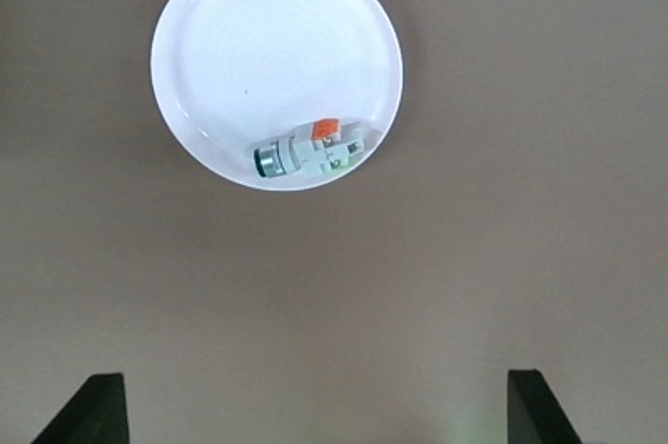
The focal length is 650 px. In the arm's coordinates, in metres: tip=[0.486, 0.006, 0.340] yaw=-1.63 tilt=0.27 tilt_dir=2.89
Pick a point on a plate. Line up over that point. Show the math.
Plate: pixel (273, 42)
Going straight down, the gripper lands at: (362, 57)
Offset right in the image ≈ -0.066 m
Offset up in the image ≈ 0.011 m
Image right, in the arm's axes = (cos(yaw), sin(yaw)) = (cos(-1.63), sin(-1.63)) = (-0.059, -0.998)
Image up, in the arm's axes = (-sin(yaw), cos(yaw)) = (0.998, -0.059)
Move = offset right × image right + offset up × image up = -0.066 × (-0.059, -0.998) + 0.011 × (0.998, -0.059) = (0.015, 0.065) m
Goal = tip + move = (0.486, 0.006) + (0.015, 0.065) = (0.501, 0.071) m
Distance to move = √(0.015² + 0.065²) = 0.067 m
Already lined up (within 0.02 m)? 0.067 ≥ 0.02, so no
